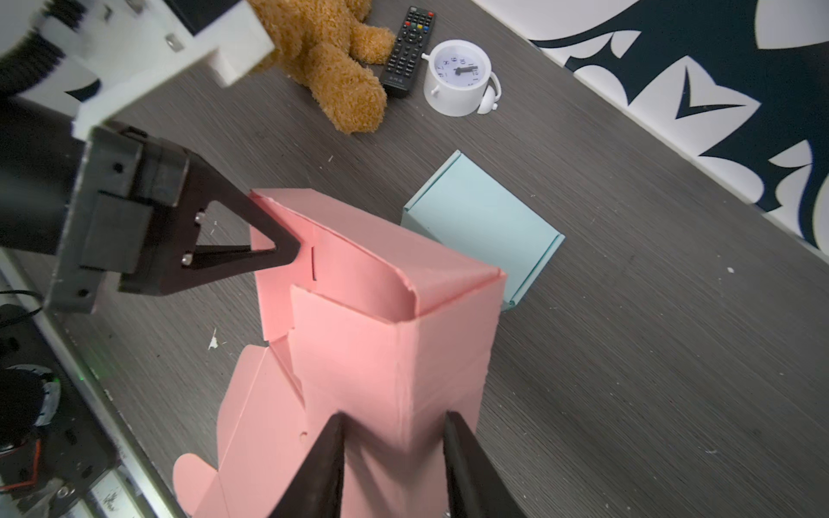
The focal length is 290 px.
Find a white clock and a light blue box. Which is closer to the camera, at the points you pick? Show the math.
White clock: at (459, 90), depth ≈ 38.2 cm
Light blue box: at (462, 209), depth ≈ 32.5 cm
Compare the depths: 32.5 < 38.2
Closer: light blue box
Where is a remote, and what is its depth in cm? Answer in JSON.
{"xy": [416, 27], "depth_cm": 44.4}
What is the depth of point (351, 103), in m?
0.327
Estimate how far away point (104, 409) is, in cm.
28.5
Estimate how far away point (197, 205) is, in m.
0.142
